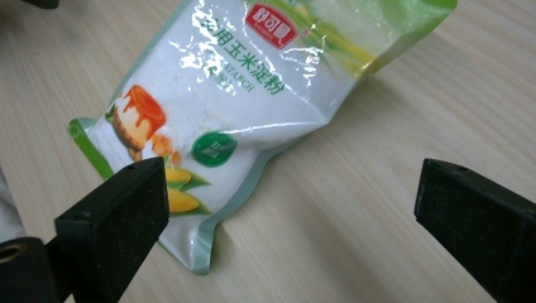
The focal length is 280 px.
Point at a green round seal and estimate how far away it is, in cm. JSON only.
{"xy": [215, 148], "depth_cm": 15.7}
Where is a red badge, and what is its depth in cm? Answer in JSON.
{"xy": [272, 25], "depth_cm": 16.5}
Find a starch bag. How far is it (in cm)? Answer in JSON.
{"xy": [240, 107], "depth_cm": 15.9}
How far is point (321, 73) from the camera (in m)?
0.153
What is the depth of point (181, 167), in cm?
15.3
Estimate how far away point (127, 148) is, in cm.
16.4
